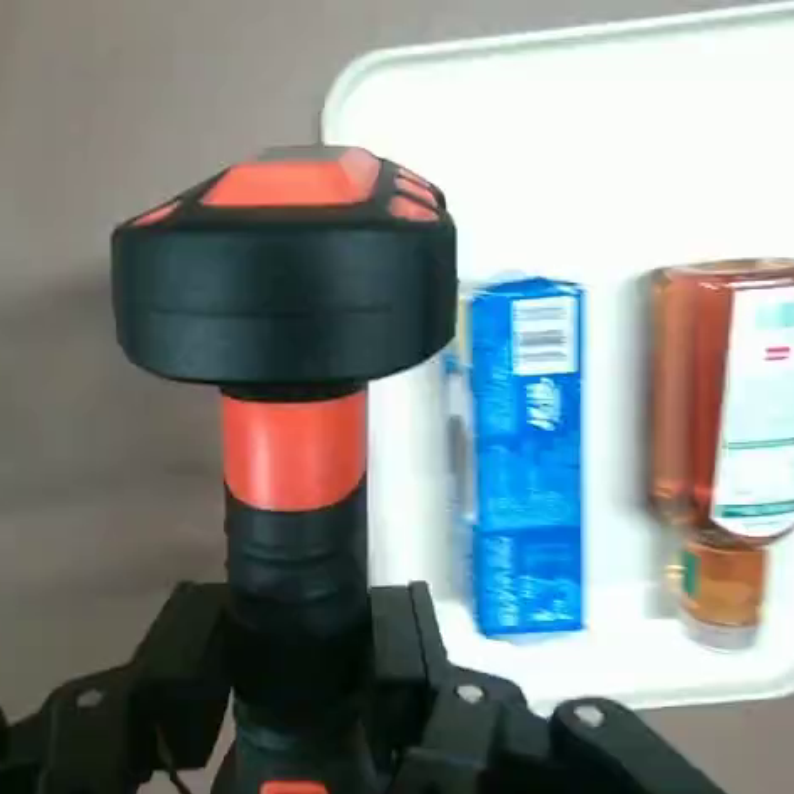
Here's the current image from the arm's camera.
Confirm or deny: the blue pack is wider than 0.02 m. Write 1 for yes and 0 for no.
1
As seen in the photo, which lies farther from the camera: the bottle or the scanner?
bottle
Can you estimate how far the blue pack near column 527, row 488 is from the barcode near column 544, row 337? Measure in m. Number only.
0.072
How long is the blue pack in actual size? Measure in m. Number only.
0.175
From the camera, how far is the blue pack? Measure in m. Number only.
0.308
